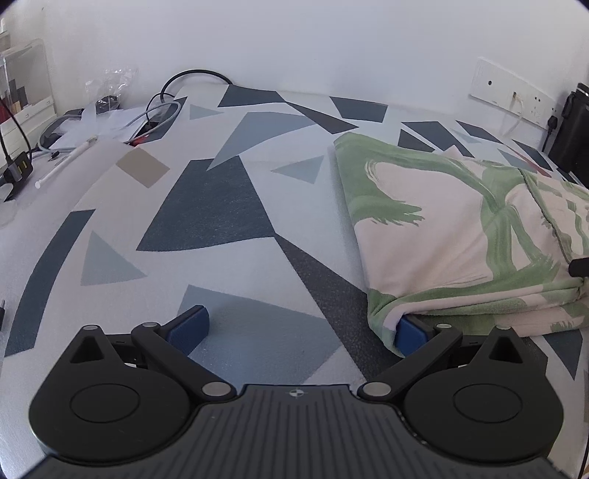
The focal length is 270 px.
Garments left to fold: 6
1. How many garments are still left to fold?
There are 6 garments left to fold.
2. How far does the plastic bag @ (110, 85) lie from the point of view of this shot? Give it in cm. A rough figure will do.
About 38 centimeters.
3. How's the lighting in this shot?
Bright and fairly even
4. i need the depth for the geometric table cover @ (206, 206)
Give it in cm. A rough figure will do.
About 22 centimeters.
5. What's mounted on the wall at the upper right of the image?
It's a white electrical outlet panel.
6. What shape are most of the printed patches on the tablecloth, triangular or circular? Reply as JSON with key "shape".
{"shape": "triangular"}
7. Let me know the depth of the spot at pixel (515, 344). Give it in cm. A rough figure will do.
About 7 centimeters.
